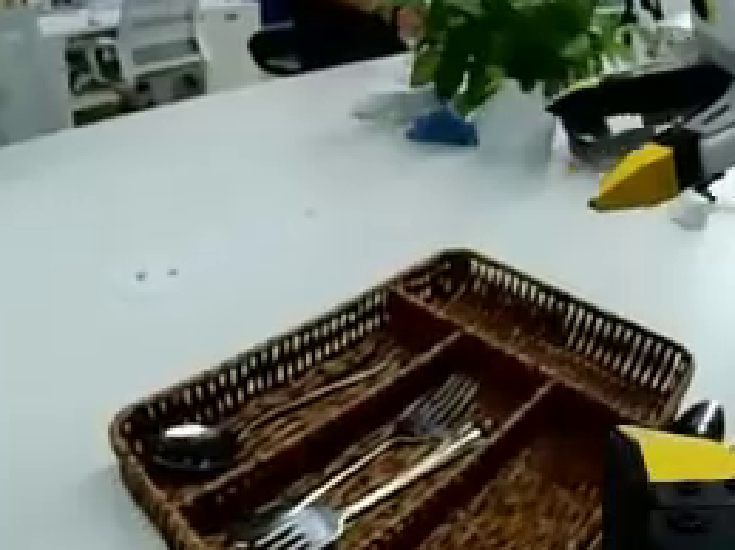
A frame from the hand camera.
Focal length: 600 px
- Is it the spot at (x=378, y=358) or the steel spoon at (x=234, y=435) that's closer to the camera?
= steel spoon at (x=234, y=435)
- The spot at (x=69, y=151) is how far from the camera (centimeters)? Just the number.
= 89.3
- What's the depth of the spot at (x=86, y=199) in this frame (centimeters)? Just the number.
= 72.8
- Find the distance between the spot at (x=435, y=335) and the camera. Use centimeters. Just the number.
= 47.1
